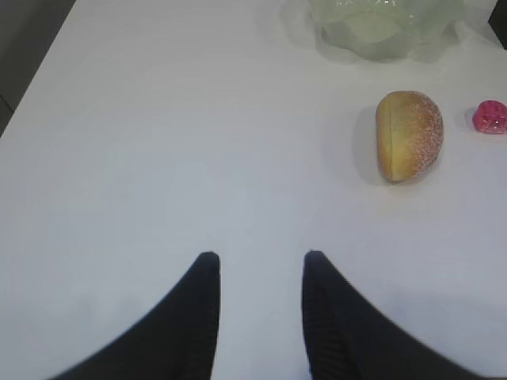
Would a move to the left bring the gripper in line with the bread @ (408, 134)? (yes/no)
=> No.
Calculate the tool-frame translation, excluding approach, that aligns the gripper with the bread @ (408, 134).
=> 14.2 centimeters to the right, then 2.3 centimeters down.
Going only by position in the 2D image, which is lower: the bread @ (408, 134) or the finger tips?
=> The finger tips.
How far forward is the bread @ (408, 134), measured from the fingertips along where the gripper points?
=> 26.1 centimeters.
